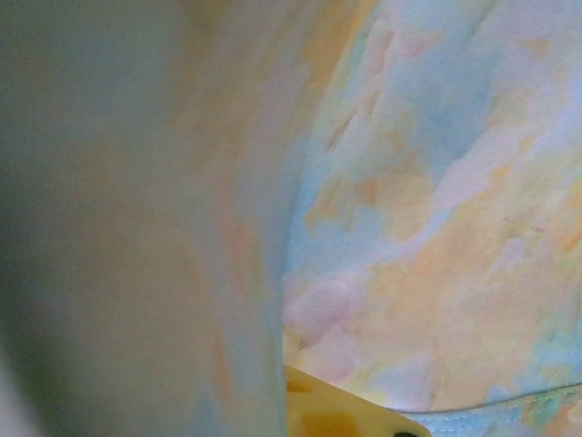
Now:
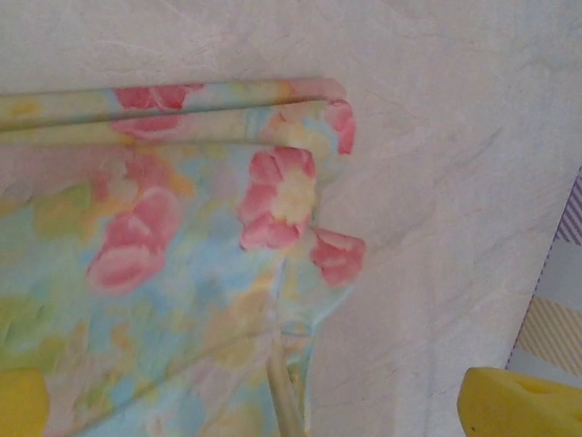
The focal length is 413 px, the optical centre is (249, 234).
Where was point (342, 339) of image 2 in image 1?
out of view
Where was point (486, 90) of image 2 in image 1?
out of view
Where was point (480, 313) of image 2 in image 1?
out of view
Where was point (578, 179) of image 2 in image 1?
out of view
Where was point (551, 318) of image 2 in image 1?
out of view
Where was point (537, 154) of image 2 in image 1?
out of view
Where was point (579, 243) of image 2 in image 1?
out of view
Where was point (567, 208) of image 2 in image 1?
out of view
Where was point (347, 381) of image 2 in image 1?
out of view
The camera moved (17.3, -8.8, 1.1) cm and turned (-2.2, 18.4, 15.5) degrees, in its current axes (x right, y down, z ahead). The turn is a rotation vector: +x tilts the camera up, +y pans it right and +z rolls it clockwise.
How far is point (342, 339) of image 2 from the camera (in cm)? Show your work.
In image 1: out of view, so can't triangulate
Depth by eye ≈ 29.2 cm
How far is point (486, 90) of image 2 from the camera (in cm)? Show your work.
In image 1: out of view, so can't triangulate
Depth by eye ≈ 30.0 cm
